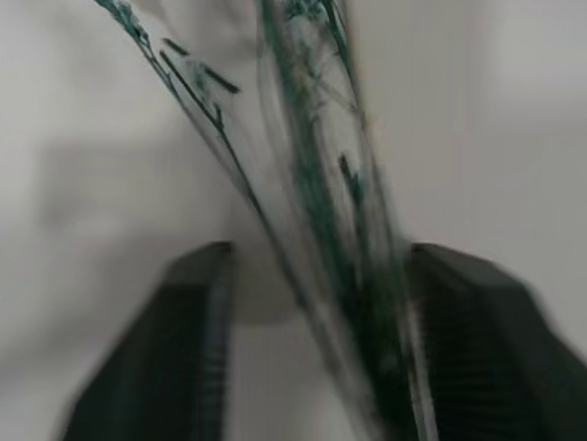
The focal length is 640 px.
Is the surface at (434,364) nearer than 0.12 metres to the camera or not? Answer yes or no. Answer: yes
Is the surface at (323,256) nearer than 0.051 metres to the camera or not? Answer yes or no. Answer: no
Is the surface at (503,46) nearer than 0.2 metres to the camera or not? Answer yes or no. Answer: yes
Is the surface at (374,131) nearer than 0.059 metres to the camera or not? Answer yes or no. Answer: no
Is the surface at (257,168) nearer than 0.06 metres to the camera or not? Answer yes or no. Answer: no
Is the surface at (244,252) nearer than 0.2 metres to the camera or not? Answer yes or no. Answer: yes
